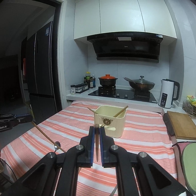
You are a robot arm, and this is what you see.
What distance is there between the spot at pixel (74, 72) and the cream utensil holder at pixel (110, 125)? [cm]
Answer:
93.5 centimeters
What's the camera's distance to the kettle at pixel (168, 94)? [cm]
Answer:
61.6 centimeters
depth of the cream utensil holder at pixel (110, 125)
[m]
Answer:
0.446 meters
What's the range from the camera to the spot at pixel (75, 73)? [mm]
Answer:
1175 millimeters
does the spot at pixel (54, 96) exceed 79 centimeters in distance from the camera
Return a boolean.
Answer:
True
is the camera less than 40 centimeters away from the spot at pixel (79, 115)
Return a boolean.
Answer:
False
